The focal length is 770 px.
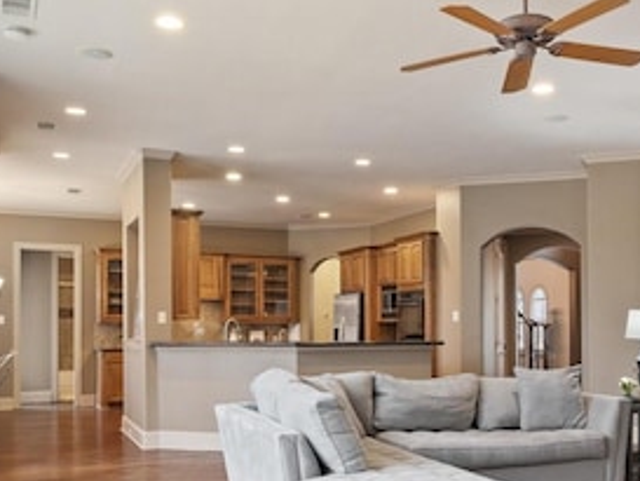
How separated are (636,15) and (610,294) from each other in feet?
13.0

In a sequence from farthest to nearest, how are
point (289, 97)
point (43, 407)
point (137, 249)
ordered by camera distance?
point (43, 407)
point (137, 249)
point (289, 97)

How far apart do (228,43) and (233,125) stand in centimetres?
196

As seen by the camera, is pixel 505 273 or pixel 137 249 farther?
pixel 505 273

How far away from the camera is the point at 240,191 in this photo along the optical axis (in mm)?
10097

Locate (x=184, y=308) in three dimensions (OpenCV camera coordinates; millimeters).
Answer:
(-1593, 854, 9446)

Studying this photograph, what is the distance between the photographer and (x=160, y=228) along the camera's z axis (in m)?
7.91

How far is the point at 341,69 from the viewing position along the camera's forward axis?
17.5 feet

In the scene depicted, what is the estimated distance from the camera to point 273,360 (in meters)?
7.68

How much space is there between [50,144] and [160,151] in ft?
3.22

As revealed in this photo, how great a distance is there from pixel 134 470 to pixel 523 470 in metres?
3.28

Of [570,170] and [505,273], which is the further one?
[505,273]

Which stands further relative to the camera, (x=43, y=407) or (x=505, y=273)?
(x=43, y=407)

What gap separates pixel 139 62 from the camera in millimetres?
5314

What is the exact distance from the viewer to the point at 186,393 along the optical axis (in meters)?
7.57

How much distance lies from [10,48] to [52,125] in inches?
74.2

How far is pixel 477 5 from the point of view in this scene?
423 cm

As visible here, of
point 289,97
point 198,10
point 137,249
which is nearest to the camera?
point 198,10

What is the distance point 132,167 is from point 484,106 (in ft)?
12.9

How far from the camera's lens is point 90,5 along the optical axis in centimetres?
446

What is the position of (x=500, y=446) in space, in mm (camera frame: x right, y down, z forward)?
(1168, 1333, 4728)

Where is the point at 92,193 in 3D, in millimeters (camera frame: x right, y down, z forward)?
(-2849, -540, 10398)

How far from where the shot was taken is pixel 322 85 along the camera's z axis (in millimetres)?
5719
